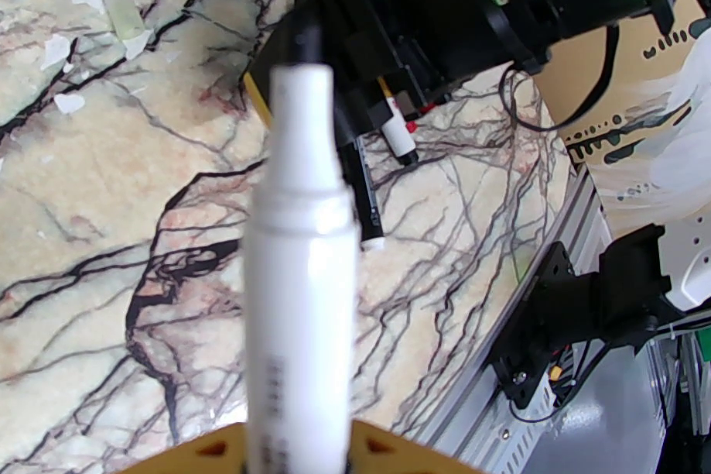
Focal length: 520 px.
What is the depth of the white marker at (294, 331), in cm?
6.3
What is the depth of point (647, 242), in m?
0.337
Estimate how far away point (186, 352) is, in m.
0.232
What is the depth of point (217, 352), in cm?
24.2
